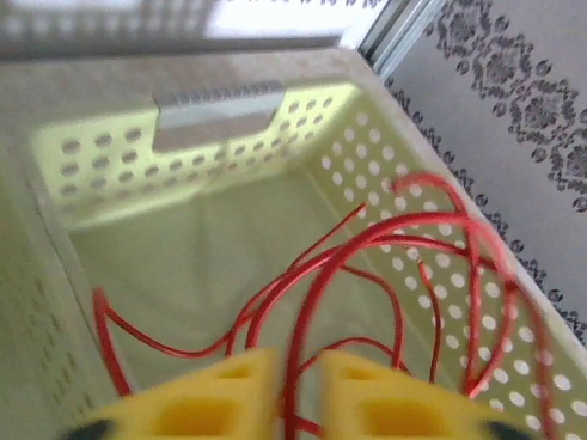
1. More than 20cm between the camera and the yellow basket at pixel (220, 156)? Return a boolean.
true
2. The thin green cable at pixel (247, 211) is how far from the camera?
I don't see a thin green cable.
